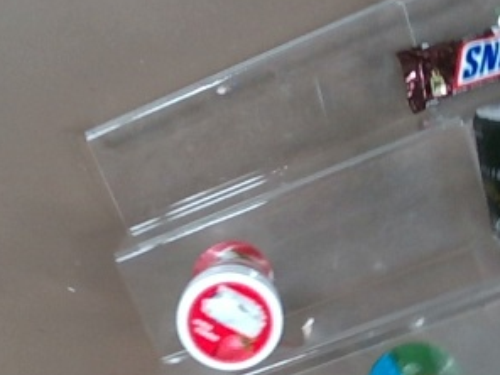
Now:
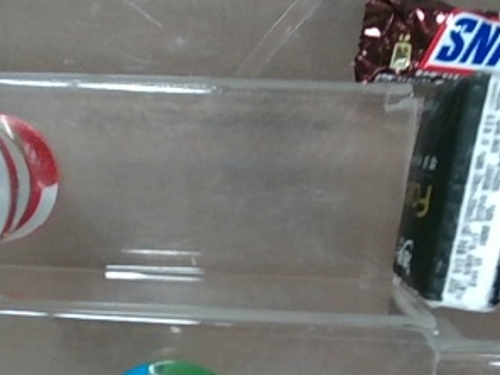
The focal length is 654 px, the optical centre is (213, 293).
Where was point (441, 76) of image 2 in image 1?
[471, 89]
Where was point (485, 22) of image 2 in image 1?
[486, 43]
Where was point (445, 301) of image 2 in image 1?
out of view
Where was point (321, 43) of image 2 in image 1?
[375, 90]
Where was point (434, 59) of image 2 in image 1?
[462, 80]
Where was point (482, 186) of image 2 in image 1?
out of view
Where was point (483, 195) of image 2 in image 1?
out of view
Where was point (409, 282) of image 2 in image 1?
out of view
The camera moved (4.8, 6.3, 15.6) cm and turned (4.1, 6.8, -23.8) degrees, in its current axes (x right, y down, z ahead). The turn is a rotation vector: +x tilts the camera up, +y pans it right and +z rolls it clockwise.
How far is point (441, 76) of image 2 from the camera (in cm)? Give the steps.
Same point in image 1: (471, 89)
Lens distortion: small
With the camera's turn undone = (471, 89) rotated by (-4.1, -6.8, 23.8) degrees = (431, 244)
Parallax in y = 244 - 76 = 168 px
Pixels from centre = 244 - 293 = -49 px
Depth = (focal length × move down - pixels from centre × move ahead) / parallax = (654 × 6.3 - (-49) × 15.6) / 168 = (4120.2 - (-764.4)) / 168 = 4884.6 / 168 = 29.1 cm
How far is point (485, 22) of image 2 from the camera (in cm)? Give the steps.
Same point in image 1: (486, 43)
Lens distortion: small
With the camera's turn undone = (486, 43) rotated by (-4.1, -6.8, 23.8) degrees = (459, 211)
Parallax in y = 211 - 22 = 189 px
Pixels from centre = 211 - 293 = -82 px
Depth = (focal length × move down - pixels from centre × move ahead) / parallax = (654 × 6.3 - (-82) × 15.6) / 189 = (4120.2 - (-1279.2)) / 189 = 5399.4 / 189 = 28.6 cm
